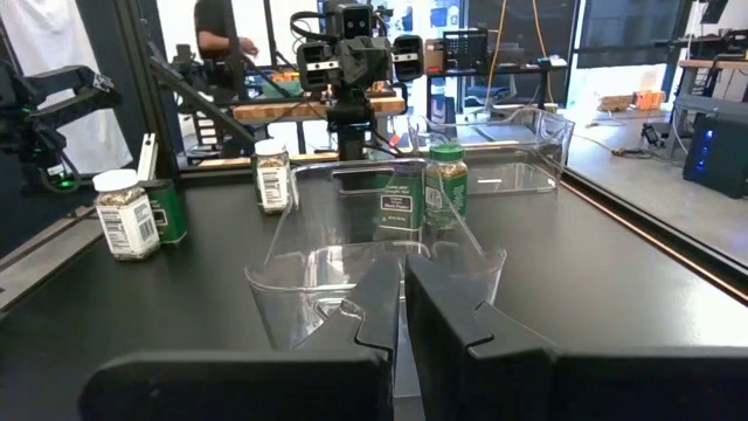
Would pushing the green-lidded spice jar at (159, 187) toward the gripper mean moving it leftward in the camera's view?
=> No.
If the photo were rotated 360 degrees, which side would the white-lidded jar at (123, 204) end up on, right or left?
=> Left.
